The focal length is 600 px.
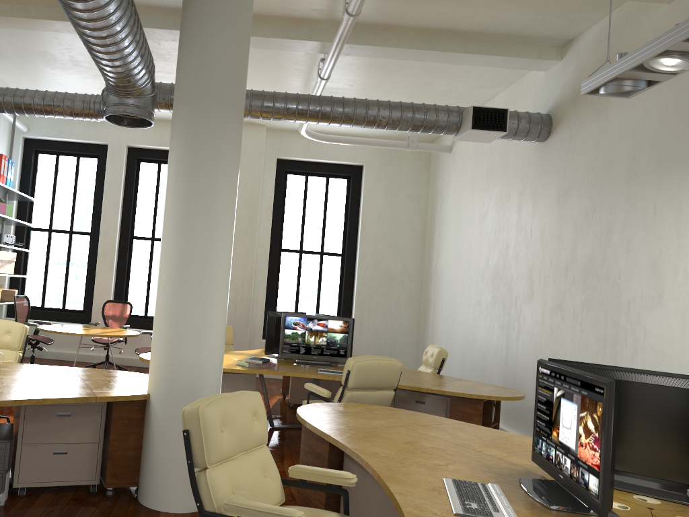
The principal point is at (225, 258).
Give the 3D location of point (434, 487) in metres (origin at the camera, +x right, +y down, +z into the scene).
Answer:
(0.89, 0.97, 2.54)

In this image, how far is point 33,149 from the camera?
1100 centimetres

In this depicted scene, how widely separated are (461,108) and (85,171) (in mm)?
12027

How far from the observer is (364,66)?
751 cm

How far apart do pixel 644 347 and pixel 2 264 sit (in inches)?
322

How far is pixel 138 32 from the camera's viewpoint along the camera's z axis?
4935mm

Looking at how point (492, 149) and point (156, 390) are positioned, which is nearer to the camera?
point (156, 390)

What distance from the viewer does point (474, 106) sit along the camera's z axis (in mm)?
6365

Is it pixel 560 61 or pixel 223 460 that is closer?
pixel 223 460

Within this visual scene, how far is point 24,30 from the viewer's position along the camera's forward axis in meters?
7.30

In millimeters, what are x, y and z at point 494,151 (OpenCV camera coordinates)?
(3632, -1446, 8038)

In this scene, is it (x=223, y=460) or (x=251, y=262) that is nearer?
(x=223, y=460)

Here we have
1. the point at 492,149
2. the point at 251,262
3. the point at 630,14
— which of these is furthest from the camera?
the point at 251,262

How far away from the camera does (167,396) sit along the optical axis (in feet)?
13.2

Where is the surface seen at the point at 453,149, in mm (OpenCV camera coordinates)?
(3676, -1764, 9625)

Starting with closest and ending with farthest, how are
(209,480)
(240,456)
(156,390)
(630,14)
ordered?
(209,480) < (240,456) < (156,390) < (630,14)

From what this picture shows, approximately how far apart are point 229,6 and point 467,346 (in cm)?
619

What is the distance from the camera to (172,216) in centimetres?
412

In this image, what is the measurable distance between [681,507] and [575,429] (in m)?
0.64

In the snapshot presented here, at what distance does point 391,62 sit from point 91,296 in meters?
6.48

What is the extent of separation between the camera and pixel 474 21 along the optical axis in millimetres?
6106

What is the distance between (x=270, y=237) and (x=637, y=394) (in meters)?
8.04

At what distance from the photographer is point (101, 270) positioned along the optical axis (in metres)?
10.7
